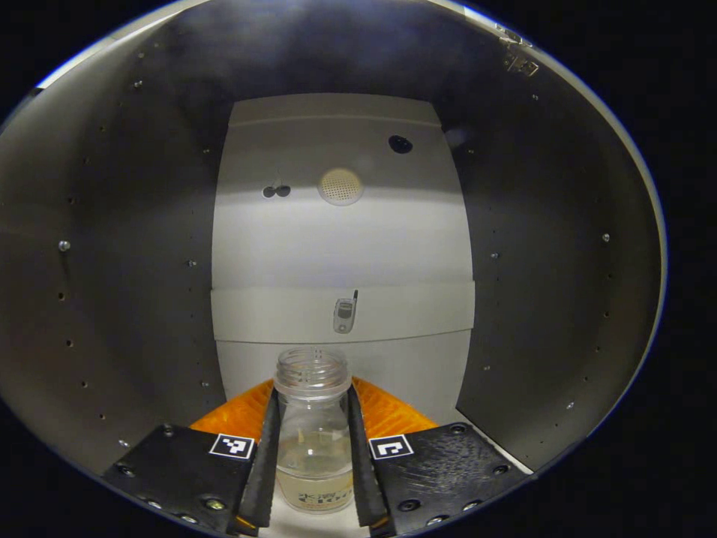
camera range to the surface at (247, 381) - 279 millimeters
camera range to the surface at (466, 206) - 345 millimeters
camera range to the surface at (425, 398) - 316 millimeters
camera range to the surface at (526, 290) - 225 millimeters
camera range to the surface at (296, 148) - 333 millimeters
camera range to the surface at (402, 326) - 316 millimeters
